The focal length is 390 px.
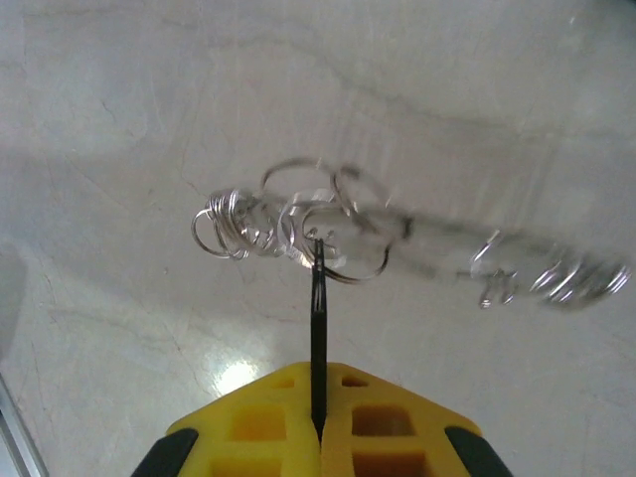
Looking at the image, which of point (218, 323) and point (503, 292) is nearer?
point (503, 292)

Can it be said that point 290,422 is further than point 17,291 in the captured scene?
No

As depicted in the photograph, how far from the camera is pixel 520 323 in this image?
0.658 feet

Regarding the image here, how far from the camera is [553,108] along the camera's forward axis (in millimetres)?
205

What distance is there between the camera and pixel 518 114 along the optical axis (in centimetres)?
21.0

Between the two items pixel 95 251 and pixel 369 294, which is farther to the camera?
pixel 95 251

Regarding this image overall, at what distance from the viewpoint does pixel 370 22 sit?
0.243 metres

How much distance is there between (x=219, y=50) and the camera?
0.912ft

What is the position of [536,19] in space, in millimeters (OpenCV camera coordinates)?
(122, -121, 212)

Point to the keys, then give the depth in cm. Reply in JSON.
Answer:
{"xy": [298, 224], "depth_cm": 24.6}

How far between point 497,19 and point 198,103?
0.198 m

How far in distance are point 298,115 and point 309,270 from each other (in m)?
0.100

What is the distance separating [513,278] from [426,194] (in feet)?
0.210

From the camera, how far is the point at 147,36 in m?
0.301

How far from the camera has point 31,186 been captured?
32.7 cm

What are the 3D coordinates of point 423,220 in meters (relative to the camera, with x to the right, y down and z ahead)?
(0.063, -0.011, 0.221)

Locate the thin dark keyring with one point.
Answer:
[354,280]

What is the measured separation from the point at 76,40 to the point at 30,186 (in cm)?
12.9

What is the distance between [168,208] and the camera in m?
0.279
